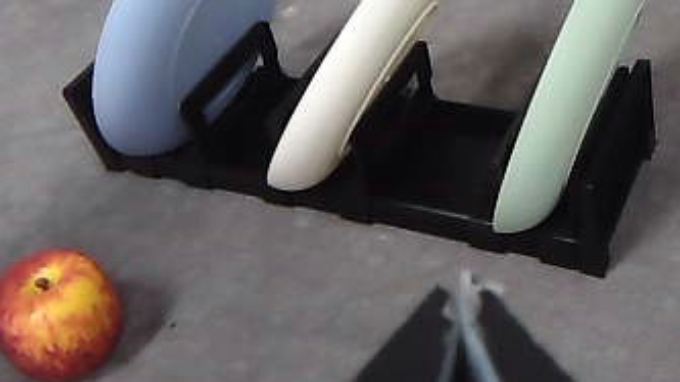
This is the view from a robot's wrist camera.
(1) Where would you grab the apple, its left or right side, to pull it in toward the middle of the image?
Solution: right
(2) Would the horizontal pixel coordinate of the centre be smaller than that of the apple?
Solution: no
